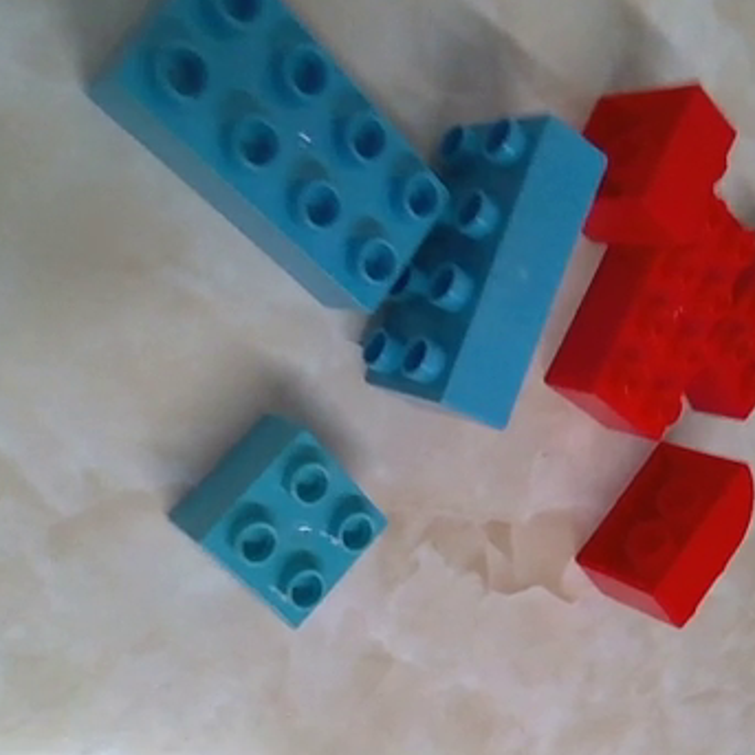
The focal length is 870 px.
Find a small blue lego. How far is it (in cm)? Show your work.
Position in the image: (280, 520)
Edge pixels: (222, 459), (346, 569)
Span in the image = √((346 − 222)² + (569 − 459)²) = 166 px
Physical span ≈ 3.5 cm
Distance = focal length × physical span ÷ span in the image = 870 × 3.5 ÷ 166 = 18.3 cm
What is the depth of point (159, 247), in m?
0.169
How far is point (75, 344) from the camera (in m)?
0.165
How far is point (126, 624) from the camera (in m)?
0.185
